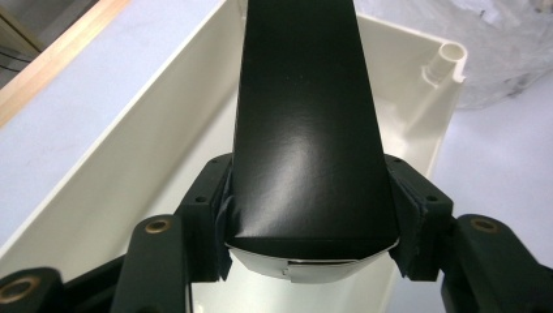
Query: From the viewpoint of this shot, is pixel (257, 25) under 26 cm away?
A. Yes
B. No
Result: A
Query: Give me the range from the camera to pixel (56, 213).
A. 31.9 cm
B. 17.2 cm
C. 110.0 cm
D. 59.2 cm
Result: B
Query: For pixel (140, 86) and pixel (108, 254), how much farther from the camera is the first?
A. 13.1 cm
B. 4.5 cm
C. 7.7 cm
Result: C
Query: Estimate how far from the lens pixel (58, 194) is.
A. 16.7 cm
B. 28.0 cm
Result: A
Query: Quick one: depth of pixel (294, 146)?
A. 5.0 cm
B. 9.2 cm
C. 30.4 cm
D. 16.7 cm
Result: B
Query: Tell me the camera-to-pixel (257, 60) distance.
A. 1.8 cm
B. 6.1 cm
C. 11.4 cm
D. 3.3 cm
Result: C
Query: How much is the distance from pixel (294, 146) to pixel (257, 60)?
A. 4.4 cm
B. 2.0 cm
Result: A
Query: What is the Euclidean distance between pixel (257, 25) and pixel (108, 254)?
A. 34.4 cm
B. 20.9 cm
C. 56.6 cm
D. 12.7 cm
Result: B
